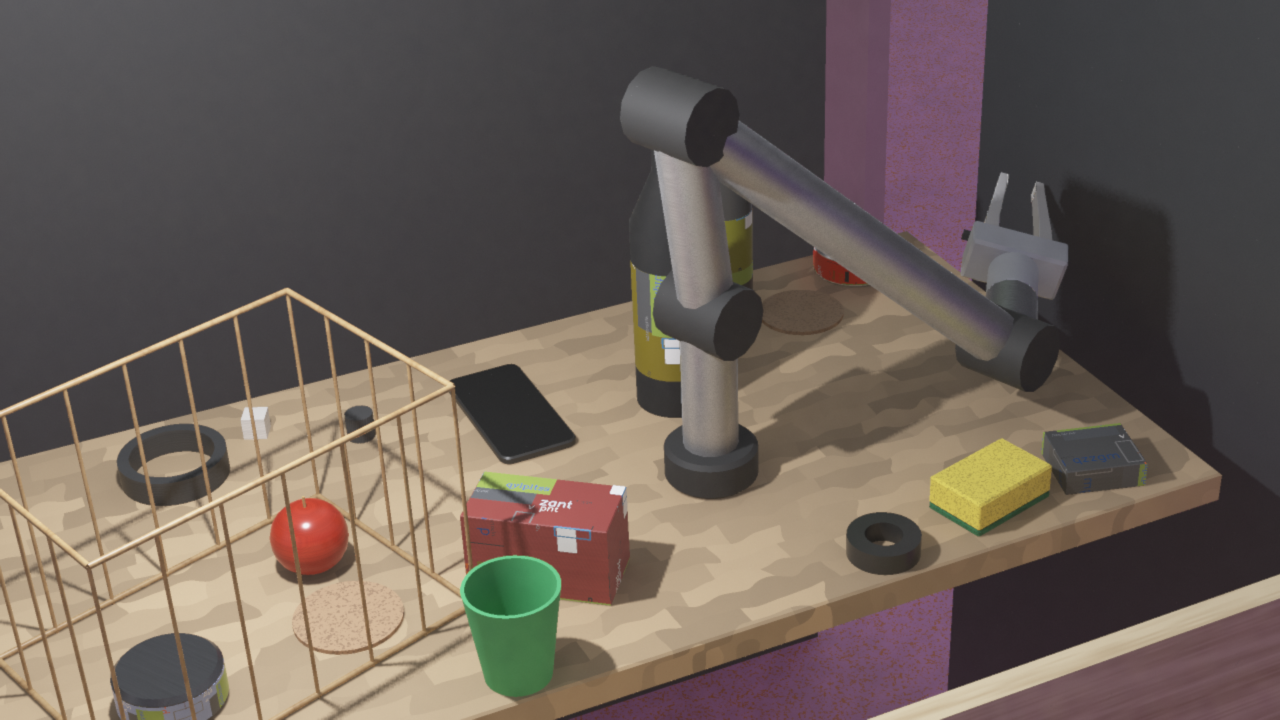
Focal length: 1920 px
Looking at the spot at pixel <777, 151> and the phone @ <511, 414>, the one further back is the phone @ <511, 414>.
Going straight from the spot at pixel <18, 701> to the block @ <260, 423> covers 0.4 m.
distance from the spot at pixel <650, 421> to the spot at pixel <777, 151> is roughly 0.3 m
As for the block @ <260, 423> and the spot at pixel <18, 701>, the farther away is the block @ <260, 423>.
The distance between the lens and the spot at pixel <532, 478> is 1.6 m.
distance from the spot at pixel <1023, 610> to the phone @ <511, 414> is roughly 0.8 m
The direct distance between the spot at pixel <1095, 454> and the spot at pixel <408, 210> works out to 0.8 m.
